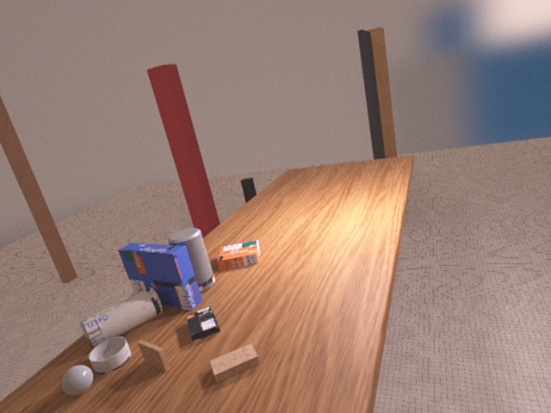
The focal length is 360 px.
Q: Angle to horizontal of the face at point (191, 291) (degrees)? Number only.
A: 90
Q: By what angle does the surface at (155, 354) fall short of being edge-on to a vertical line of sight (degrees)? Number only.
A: 1
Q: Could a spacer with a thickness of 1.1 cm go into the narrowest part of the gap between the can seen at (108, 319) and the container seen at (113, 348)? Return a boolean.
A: True
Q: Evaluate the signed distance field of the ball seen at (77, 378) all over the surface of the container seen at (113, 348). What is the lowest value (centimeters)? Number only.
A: 1.2
